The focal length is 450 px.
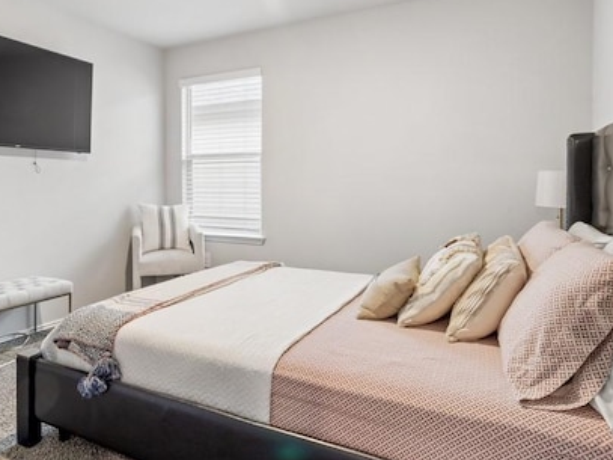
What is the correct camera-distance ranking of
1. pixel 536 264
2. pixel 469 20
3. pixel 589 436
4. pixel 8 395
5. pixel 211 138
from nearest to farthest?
pixel 589 436 < pixel 536 264 < pixel 8 395 < pixel 469 20 < pixel 211 138

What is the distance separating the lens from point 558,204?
2.89 meters

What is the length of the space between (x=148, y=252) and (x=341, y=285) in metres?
2.12

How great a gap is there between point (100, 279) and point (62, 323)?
2.25 m

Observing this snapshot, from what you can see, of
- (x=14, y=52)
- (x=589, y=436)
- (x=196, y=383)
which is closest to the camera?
(x=589, y=436)

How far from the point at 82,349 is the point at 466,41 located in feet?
10.8

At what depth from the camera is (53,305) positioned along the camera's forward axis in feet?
11.4

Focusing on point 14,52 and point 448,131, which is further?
point 448,131

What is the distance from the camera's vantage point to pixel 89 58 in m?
3.63

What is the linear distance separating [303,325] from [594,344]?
3.07 feet

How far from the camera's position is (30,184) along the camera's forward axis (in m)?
3.21

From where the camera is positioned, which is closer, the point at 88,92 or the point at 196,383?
the point at 196,383

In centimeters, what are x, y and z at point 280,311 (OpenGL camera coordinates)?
(-12, -35, -202)

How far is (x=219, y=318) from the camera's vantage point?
1856 mm

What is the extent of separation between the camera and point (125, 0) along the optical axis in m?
3.25

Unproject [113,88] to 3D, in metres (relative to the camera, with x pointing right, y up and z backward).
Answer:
(-1.78, 1.31, -3.91)

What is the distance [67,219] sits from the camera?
11.6ft

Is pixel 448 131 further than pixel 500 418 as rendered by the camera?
Yes

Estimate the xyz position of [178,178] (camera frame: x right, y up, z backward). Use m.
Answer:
(-1.36, 0.54, -4.63)

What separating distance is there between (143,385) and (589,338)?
138cm

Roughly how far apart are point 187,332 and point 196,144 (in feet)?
10.6

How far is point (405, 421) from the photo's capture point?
4.32ft

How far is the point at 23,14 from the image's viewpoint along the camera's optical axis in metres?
3.04
